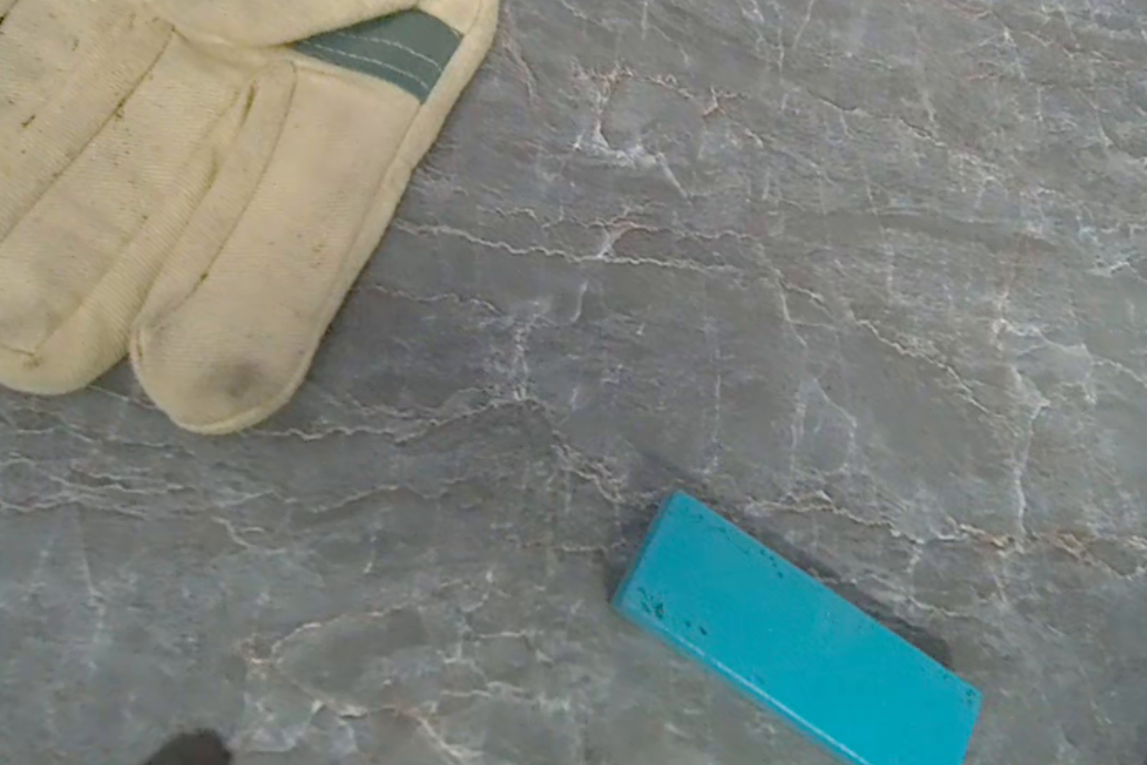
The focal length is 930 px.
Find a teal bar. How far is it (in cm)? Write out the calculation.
Location: (717, 595)
Endpoints: (643, 546), (964, 758)
Apparent size = sqrt((964 - 643)^2 + (758 - 546)^2) = 385 px
Actual size: about 9.1 cm
Depth = focal length * actual size / apparent size = 930 * 9.1 / 385 = 22.0 cm
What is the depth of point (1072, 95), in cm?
33.0
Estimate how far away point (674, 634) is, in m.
0.216
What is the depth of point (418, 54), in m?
0.250
